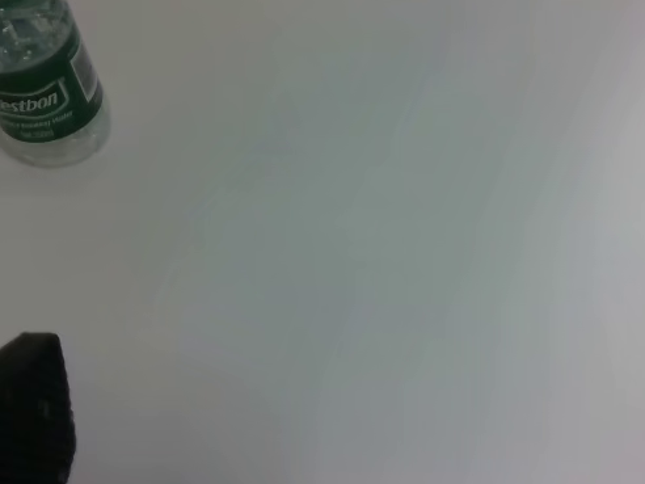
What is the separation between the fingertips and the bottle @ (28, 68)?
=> Roughly 0.295 meters.
